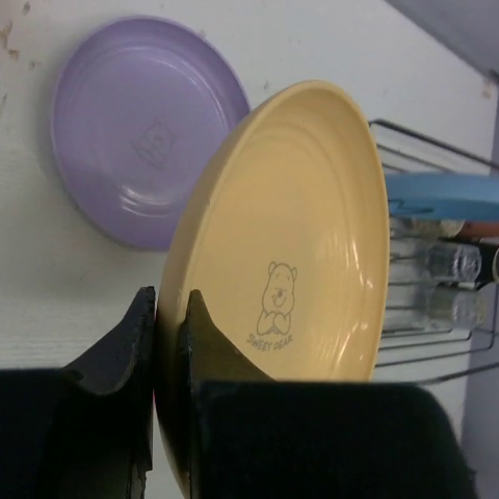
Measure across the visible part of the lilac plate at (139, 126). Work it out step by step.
True span ~ 18.8 cm
Edge pixels: (83, 213), (191, 32)
Span in pixels = sqrt((191 - 83)**2 + (213 - 32)**2) = 211 px
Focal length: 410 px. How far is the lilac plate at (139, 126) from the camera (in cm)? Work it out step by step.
Depth = focal length * true span / span in pixels = 410 * 18.8 / 211 = 36.5 cm
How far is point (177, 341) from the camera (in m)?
0.11
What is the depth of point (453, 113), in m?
0.65
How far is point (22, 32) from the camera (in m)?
0.31
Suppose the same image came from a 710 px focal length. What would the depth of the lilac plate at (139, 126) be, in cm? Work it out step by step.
Depth = focal length * true span / span in pixels = 710 * 18.8 / 211 = 63.3 cm
